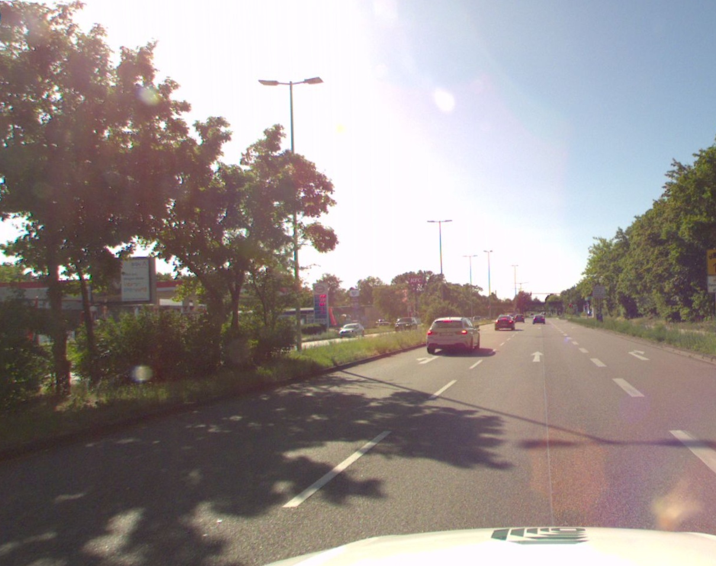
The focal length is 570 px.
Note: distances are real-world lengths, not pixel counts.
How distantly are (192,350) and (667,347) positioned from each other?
56.1 feet

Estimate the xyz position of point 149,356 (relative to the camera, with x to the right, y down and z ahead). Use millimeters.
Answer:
(-4006, 1529, 13632)

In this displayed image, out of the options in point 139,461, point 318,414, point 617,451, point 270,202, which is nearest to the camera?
point 617,451

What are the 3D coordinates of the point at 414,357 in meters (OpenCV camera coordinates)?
(2.24, 2.74, 21.64)

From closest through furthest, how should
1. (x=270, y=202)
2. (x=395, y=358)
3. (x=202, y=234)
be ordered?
(x=270, y=202) < (x=202, y=234) < (x=395, y=358)

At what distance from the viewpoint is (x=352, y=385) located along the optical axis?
13.8 m

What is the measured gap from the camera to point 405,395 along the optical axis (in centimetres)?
1147

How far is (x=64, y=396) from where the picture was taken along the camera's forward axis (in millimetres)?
11358

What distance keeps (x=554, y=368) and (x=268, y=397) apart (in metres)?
7.55

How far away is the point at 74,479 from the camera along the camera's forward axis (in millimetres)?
6837

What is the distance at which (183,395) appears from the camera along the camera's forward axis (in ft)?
36.9

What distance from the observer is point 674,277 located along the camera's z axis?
35102mm

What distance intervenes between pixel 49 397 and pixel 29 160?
372 cm

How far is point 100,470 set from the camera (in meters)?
7.13

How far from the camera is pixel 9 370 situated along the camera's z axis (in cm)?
987

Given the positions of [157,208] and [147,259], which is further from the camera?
[147,259]

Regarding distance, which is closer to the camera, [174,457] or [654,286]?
[174,457]

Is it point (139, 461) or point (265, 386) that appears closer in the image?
point (139, 461)

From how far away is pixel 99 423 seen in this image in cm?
924

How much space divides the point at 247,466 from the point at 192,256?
9411 mm

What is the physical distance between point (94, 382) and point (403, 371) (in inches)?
275

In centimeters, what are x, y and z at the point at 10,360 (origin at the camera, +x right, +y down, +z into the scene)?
(-461, 111, 988)

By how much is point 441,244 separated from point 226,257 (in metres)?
39.7
